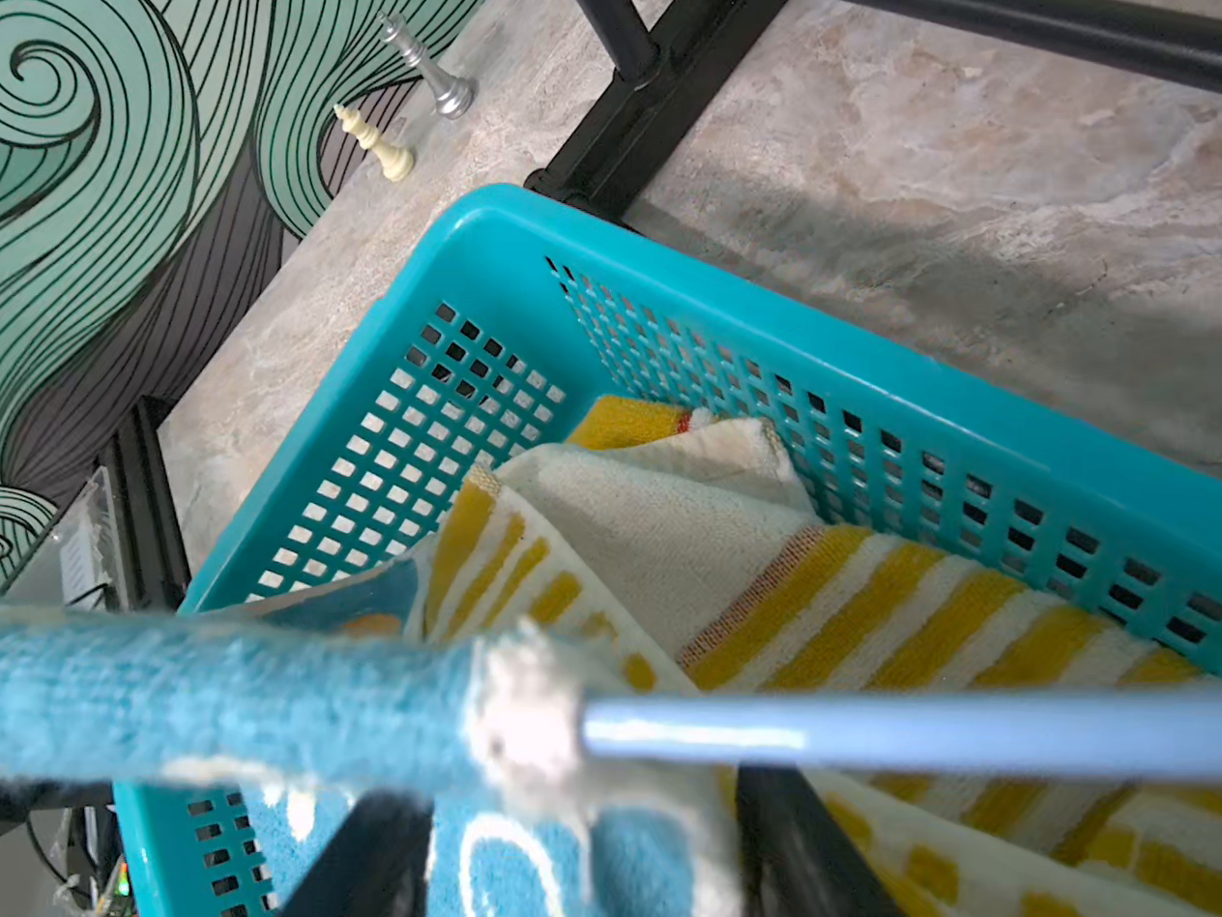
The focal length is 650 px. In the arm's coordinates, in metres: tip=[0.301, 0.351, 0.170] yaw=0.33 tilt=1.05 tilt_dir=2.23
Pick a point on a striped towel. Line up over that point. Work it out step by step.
Striped towel: pixel (655, 546)
Going straight down, the gripper lands at: (817, 785)
Offset right in the picture ≈ -0.022 m
Offset up in the picture ≈ 0.059 m
Picture right, in the arm's axes = (cos(yaw), sin(yaw)) = (cos(0.33), sin(0.33)) = (0.946, 0.324)
Picture up, in the arm's axes = (-sin(yaw), cos(yaw)) = (-0.324, 0.946)
Move = offset right · picture right + offset up · picture up = -0.022 · (0.946, 0.324) + 0.059 · (-0.324, 0.946) = (-0.040, 0.049) m
New position = tip + move = (0.301, 0.351) + (-0.040, 0.049) = (0.261, 0.400) m
Distance to move = √((-0.040)² + 0.049²) = 0.063 m
Lined up before the move (within 0.02 m)? 0.063 ≥ 0.02, so no
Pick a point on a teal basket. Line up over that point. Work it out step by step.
Teal basket: pixel (539, 311)
Going straight down, the gripper lands at: (817, 785)
Offset right in the picture ≈ -0.078 m
Offset up in the picture ≈ 0.170 m
Picture right, in the arm's axes = (cos(yaw), sin(yaw)) = (cos(0.33), sin(0.33)) = (0.946, 0.324)
Picture up, in the arm's axes = (-sin(yaw), cos(yaw)) = (-0.324, 0.946)
Move = offset right · picture right + offset up · picture up = -0.078 · (0.946, 0.324) + 0.170 · (-0.324, 0.946) = (-0.129, 0.136) m
New position = tip + move = (0.301, 0.351) + (-0.129, 0.136) = (0.172, 0.487) m
Distance to move = √((-0.129)² + 0.136²) = 0.187 m
Lined up before the move (within 0.02 m)? 0.187 ≥ 0.02, so no
